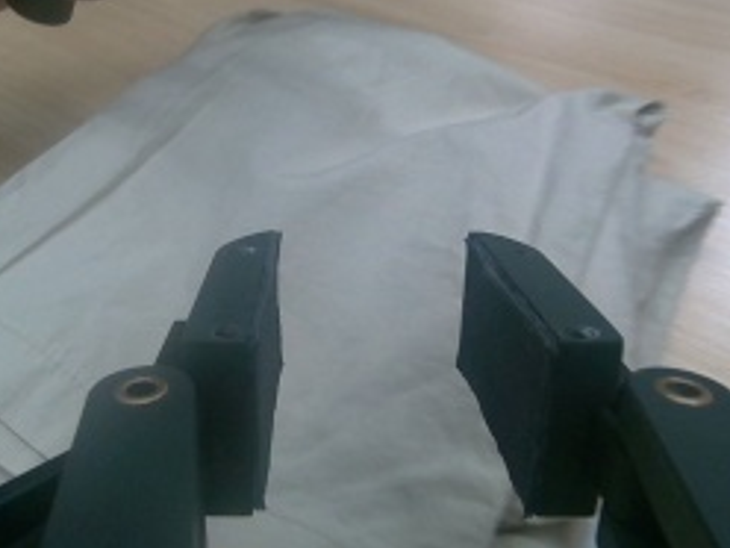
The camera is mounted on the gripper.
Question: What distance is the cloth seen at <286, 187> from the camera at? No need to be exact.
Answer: I'd estimate 9 in.

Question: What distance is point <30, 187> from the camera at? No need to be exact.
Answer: I'd estimate 9 in.

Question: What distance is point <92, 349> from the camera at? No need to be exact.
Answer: I'd estimate 7 in.

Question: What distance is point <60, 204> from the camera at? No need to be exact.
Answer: I'd estimate 9 in.

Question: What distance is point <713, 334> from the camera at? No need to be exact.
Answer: I'd estimate 8 in.

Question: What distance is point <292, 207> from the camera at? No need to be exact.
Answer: I'd estimate 9 in.

